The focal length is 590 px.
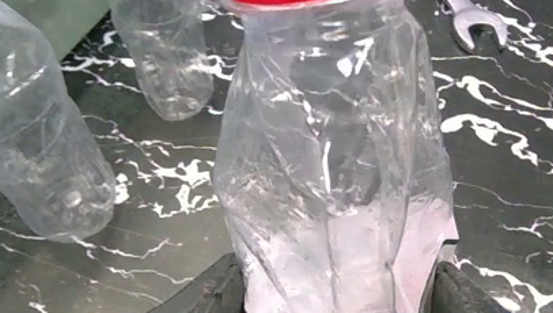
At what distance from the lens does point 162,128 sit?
462 millimetres

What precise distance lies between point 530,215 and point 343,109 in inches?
13.87

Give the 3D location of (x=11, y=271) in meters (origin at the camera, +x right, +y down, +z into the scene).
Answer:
(-0.171, 0.076, 0.401)

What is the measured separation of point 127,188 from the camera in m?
0.433

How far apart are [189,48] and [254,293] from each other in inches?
12.76

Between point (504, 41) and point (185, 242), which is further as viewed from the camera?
point (504, 41)

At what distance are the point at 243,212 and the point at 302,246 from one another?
1.3cm

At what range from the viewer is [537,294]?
0.376 metres

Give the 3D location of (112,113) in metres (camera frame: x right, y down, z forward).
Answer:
(-0.124, -0.032, 0.471)

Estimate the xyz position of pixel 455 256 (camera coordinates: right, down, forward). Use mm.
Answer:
(125, 69, 393)

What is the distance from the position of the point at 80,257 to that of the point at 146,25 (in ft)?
0.519

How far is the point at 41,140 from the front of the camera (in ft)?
1.063

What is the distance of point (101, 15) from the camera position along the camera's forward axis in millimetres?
512

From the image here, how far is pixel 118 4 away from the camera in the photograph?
383 millimetres

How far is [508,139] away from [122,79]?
0.310 m

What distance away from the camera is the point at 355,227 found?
108mm

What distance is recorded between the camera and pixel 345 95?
107 millimetres

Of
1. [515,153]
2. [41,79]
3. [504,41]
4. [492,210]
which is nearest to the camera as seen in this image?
[41,79]

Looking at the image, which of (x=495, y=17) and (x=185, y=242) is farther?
(x=495, y=17)

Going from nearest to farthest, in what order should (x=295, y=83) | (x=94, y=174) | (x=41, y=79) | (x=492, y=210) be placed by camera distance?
(x=295, y=83) < (x=41, y=79) < (x=94, y=174) < (x=492, y=210)

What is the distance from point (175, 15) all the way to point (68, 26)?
0.421 feet

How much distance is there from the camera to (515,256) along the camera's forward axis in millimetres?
392

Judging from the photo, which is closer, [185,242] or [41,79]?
[41,79]
